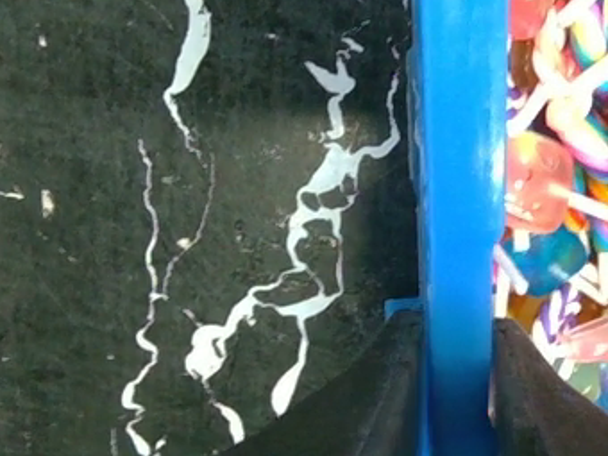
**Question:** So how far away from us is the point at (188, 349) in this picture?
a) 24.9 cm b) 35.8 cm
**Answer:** a

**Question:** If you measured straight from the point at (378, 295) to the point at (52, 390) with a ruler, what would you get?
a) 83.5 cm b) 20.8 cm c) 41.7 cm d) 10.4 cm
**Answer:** d

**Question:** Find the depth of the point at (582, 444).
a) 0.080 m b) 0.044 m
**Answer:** a

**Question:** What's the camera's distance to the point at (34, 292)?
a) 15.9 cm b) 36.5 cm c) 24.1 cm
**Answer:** c

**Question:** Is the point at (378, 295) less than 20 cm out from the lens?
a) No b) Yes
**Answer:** a

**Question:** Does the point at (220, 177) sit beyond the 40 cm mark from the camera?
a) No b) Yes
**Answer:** a

